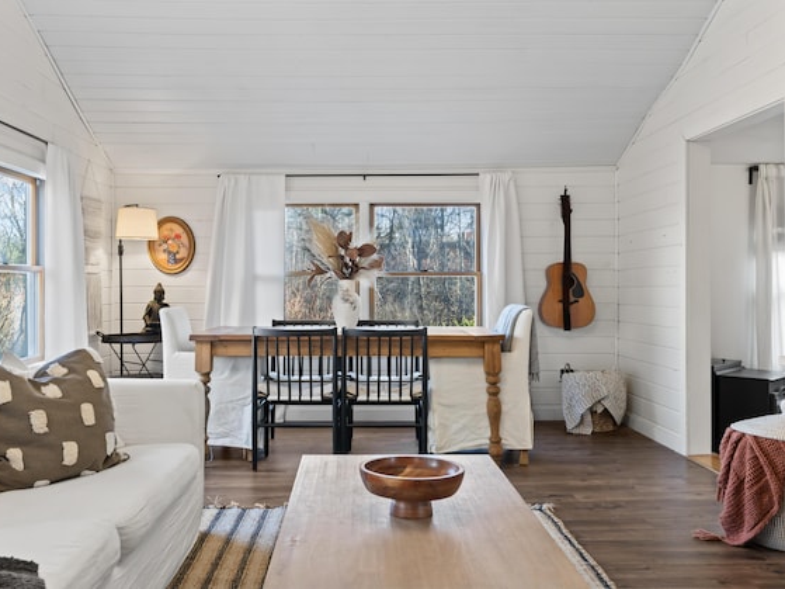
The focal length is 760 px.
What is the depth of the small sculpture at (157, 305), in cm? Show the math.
Edge pixels: (162, 285), (146, 332)
True span ≈ 38.0 cm
Span in the image = sqrt((162 - 146)^2 + (332 - 285)^2) = 50 px
Depth = focal length * true span / span in the image = 760 * 38.0 / 50 = 577.6 cm
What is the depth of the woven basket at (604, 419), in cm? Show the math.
Edge pixels: (591, 424), (617, 424)
True span ≈ 18.9 cm
Span in the image = 617 - 591 = 26 px
Depth = focal length * true span / span in the image = 760 * 18.9 / 26 = 552.5 cm
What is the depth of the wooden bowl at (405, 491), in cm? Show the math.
Edge pixels: (360, 476), (464, 476)
True span ≈ 28.5 cm
Span in the image = 464 - 360 = 104 px
Depth = focal length * true span / span in the image = 760 * 28.5 / 104 = 208.3 cm
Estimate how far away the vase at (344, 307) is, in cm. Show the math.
Edge pixels: (345, 279), (345, 327)
True span ≈ 31.1 cm
Span in the image = 327 - 279 = 48 px
Depth = focal length * true span / span in the image = 760 * 31.1 / 48 = 492.4 cm
